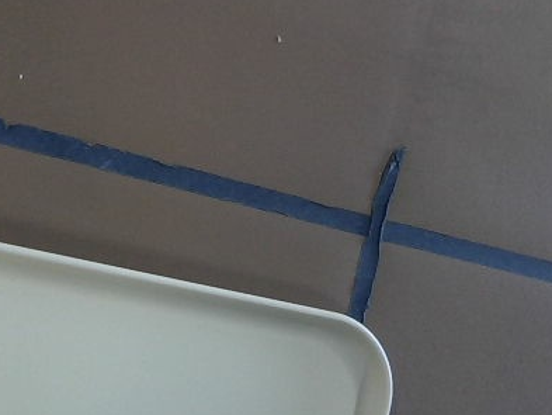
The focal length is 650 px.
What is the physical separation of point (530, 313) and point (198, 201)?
0.574 feet

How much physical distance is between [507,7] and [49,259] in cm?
24.6

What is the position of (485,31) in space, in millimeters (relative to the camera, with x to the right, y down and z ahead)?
(103, -86, 320)

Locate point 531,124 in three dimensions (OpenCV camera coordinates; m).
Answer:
(0.127, -0.042, 0.329)

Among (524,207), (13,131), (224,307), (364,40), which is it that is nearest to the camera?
(13,131)

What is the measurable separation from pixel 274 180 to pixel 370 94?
6.1cm

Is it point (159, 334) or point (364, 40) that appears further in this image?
point (364, 40)

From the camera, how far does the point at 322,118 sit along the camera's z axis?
29.7cm

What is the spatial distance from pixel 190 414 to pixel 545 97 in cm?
22.9

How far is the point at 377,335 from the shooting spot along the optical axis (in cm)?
30.6

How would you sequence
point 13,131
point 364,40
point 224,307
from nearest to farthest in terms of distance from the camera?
point 13,131 → point 224,307 → point 364,40

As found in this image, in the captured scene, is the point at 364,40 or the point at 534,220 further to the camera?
the point at 534,220

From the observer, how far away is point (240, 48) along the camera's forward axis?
285 mm

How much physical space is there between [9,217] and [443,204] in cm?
19.5

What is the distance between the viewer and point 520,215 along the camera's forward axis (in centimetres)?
32.8

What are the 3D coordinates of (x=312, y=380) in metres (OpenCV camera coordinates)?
(0.016, 0.076, 0.294)

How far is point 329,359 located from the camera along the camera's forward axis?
29.6cm

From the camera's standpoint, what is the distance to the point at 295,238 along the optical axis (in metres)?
0.294

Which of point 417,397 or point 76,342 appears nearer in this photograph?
point 76,342

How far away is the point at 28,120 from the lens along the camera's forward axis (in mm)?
260

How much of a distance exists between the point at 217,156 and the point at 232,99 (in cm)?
2.6

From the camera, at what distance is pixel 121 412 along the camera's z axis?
10.66 inches

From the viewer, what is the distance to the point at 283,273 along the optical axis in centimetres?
29.2
